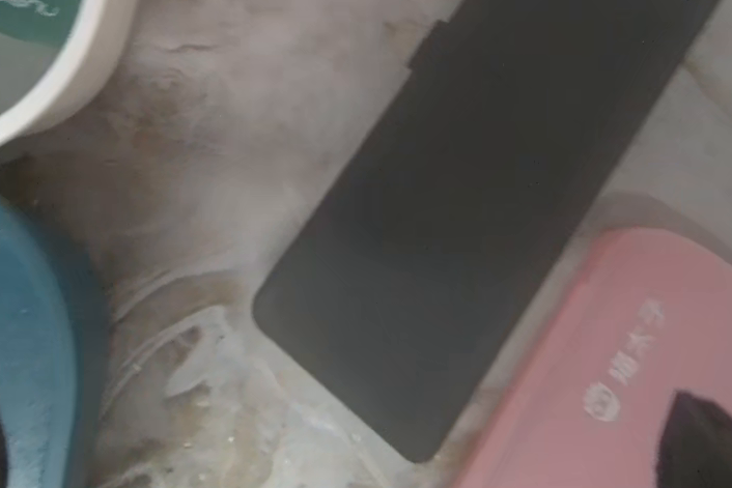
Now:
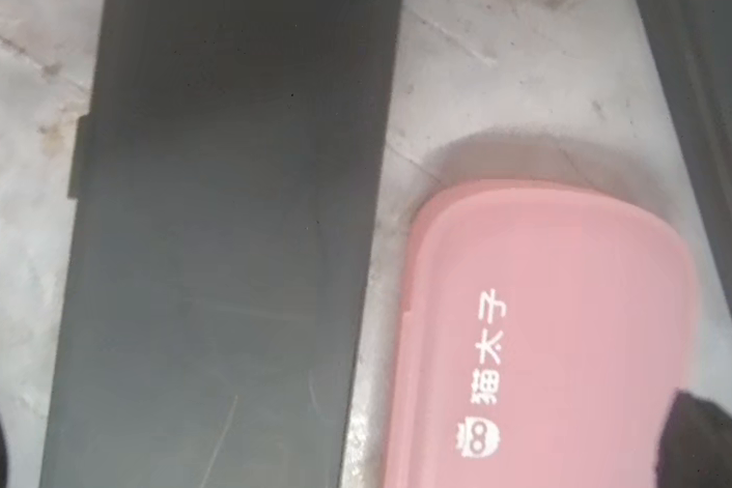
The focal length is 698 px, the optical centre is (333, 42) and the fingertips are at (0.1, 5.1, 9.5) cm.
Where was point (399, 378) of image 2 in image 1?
[554, 330]
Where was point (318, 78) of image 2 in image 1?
[604, 83]
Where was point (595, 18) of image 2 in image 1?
out of view
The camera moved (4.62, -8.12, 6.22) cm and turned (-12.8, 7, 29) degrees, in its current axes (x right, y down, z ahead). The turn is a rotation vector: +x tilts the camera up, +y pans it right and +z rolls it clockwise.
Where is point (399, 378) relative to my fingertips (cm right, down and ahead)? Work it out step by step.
Match in image 1: (554, 330)
Lens distortion: small
With the camera's turn undone = (554, 330) rotated by (12.8, -7, -29) degrees = (523, 51)
Parallax in y = 51 − 378 = -327 px
Pixels from centre = 51 − 42 = 9 px
Depth = (focal length × move down − pixels from centre × move ahead) / parallax = (698 × (-8.12) − 9 × 6.22) / (-327) = (-5667.76 − 55.98) / (-327) = -5723.74 / (-327) = 17.5 cm
Right of the camera ≈ 1.7 cm
Down from the camera ≈ 7.9 cm
Offset = (right, down, depth) − fingertips = (1.7, 7.9, 17.5) − (0.1, 5.1, 9.5) = (1.6, 2.8, 8.0) cm
If I closed now, would that point be between the fingertips? no
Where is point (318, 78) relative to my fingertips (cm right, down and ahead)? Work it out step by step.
Match in image 1: (604, 83)
Lens distortion: small
With the camera's turn undone = (604, 83) rotated by (12.8, -7, -29) degrees = (467, -182)
Parallax in y = -182 − 78 = -260 px
Pixels from centre = -182 − 42 = -224 px
Depth = (focal length × move down − pixels from centre × move ahead) / parallax = (698 × (-8.12) − (-224) × 6.22) / (-260) = (-5667.76 − (-1393.28)) / (-260) = -4274.48 / (-260) = 16.4 cm
Right of the camera = (x − centre x) × depth / focal length = (318 − 333) × 16.4 / 698 = -0.4 cm
Down from the camera = (y − centre y) × depth / focal length = (78 − 42) × 16.4 / 698 = 0.8 cm
Offset = (right, down, depth) − fingertips = (-0.4, 0.8, 16.4) − (0.1, 5.1, 9.5) = (-0.5, -4.3, 6.9) cm
If I closed now, would that point be between the fingertips? no
